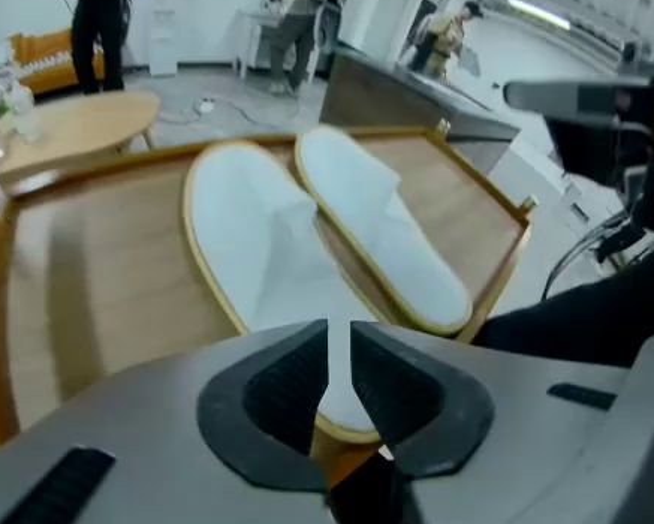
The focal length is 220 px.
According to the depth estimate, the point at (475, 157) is 63.9 centimeters from the camera.
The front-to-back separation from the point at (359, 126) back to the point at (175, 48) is 83.4 centimeters.
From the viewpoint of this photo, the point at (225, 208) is 17.0 centimeters away.
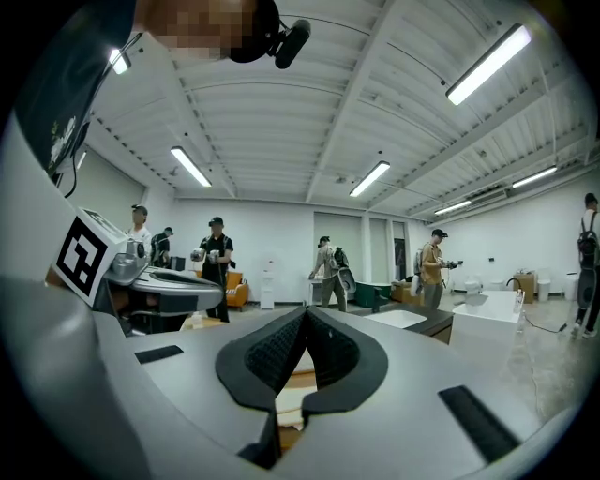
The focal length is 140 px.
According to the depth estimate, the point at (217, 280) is 158.2 centimeters from the camera.
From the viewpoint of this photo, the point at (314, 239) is 370.6 centimeters away.
